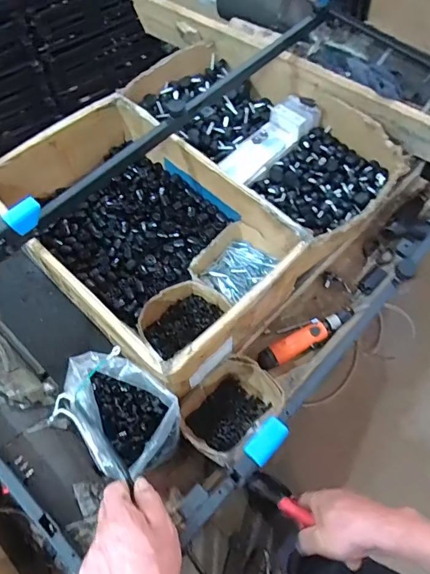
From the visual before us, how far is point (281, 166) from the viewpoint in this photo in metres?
0.951

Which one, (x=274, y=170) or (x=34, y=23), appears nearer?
(x=274, y=170)

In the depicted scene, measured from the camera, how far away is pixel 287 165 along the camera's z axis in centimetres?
95.3

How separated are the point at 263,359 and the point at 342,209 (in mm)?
353

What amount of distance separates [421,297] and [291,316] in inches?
32.40

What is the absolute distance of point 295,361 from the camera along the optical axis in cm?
85.2

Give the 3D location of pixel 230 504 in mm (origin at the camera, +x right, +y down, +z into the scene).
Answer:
(45, 628, 1241)

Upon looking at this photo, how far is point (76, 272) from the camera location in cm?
84.6

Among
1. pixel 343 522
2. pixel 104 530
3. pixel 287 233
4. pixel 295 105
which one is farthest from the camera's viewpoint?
pixel 295 105

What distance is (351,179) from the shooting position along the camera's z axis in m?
0.936

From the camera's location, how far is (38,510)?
1.618ft

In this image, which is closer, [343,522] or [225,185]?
[343,522]

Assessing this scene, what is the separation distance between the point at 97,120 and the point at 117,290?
0.369 metres

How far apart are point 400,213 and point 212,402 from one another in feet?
1.952

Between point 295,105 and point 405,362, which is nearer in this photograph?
point 295,105

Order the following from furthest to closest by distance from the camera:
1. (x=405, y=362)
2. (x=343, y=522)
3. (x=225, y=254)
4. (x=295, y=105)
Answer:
(x=405, y=362)
(x=295, y=105)
(x=225, y=254)
(x=343, y=522)

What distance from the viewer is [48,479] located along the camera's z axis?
54.0cm

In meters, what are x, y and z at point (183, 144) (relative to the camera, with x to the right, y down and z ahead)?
(-0.061, -0.273, 0.826)

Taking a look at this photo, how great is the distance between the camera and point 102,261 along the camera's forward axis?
2.867 feet

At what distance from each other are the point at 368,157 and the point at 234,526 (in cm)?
104.5

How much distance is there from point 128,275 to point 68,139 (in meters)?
0.303

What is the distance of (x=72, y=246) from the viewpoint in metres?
0.867

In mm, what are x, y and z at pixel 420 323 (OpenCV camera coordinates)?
(715, 127, 1498)
